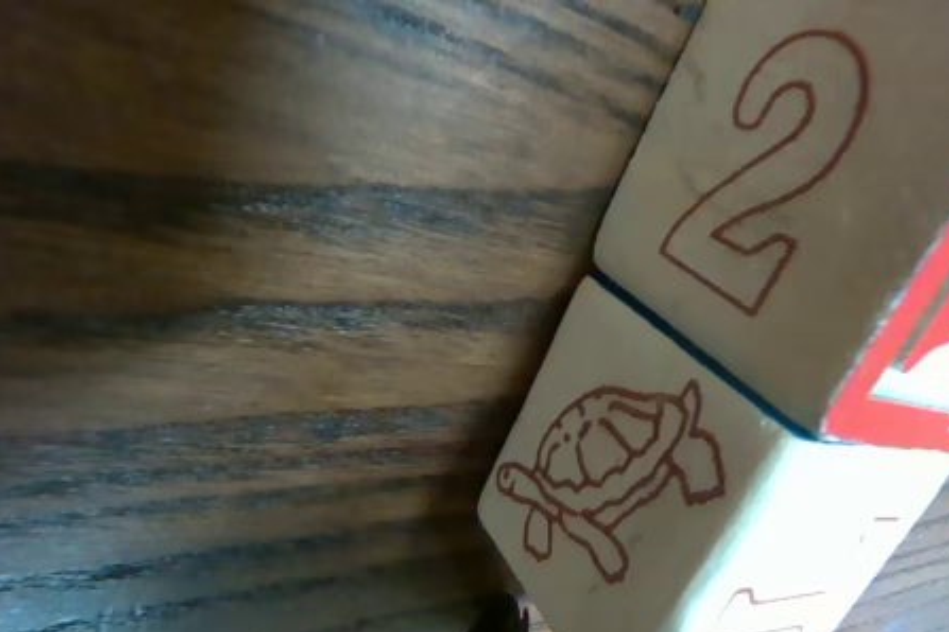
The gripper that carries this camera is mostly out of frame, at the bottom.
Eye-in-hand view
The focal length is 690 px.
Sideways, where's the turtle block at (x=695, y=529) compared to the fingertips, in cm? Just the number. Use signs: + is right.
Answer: 1.4
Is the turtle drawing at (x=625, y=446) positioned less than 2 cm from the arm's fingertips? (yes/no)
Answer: no
